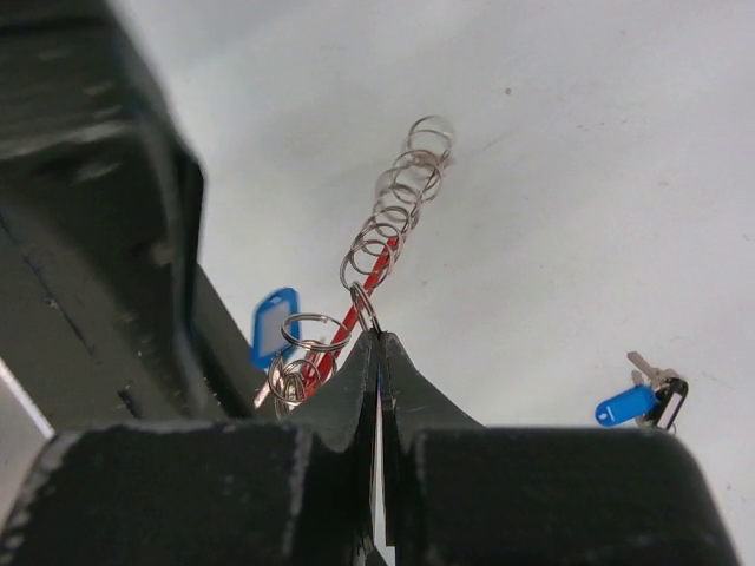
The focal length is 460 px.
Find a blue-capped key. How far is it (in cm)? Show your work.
Position in the image: (632, 403)
Opposite edges: (597, 419), (653, 394)
Apparent size = √((653 − 597)² + (419 − 394)²) = 61 px
Actual size ≈ 4.8 cm
Depth = focal length × actual size ÷ apparent size = 460 × 4.8 ÷ 61 = 36.2 cm
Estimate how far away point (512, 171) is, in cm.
32.4
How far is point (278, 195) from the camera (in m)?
0.320
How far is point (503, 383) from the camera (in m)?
0.355
